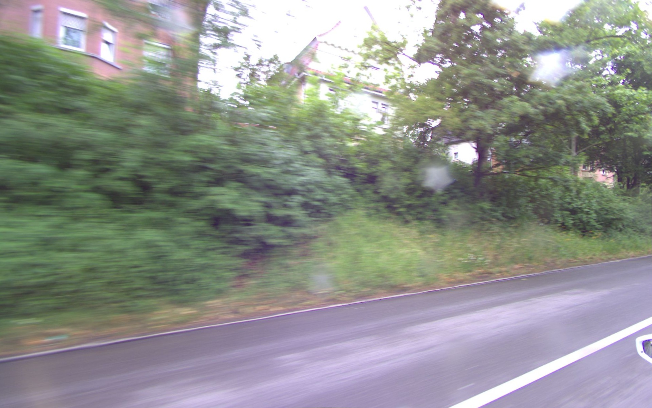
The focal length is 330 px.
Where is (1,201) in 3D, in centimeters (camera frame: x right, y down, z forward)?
(-473, -8, 484)

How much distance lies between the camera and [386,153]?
1081 centimetres

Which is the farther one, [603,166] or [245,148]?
[603,166]

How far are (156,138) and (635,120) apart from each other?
24.2 meters

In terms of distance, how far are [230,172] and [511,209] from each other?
10633 millimetres

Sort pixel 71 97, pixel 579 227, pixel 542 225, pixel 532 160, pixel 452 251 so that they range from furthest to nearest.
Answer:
pixel 579 227 > pixel 542 225 > pixel 532 160 > pixel 452 251 > pixel 71 97

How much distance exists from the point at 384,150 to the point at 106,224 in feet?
26.6

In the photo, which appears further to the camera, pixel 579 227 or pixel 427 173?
pixel 579 227

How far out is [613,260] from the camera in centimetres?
1175

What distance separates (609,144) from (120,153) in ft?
81.7

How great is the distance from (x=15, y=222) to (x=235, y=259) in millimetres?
3130

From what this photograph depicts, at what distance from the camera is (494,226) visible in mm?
11643

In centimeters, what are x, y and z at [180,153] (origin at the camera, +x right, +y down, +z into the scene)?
(-249, -86, 563)

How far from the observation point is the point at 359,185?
10.6 m

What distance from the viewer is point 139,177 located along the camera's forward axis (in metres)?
5.91

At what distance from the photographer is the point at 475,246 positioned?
9733mm

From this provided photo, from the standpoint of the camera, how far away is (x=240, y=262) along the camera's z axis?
6210 millimetres

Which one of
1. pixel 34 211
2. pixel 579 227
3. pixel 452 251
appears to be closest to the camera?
pixel 34 211

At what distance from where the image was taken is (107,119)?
5.61 metres

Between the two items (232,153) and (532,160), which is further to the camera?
(532,160)

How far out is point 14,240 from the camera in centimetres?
440

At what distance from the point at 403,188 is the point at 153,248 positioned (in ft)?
24.4

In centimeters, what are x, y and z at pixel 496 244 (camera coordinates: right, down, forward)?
(538, 116, 1069)
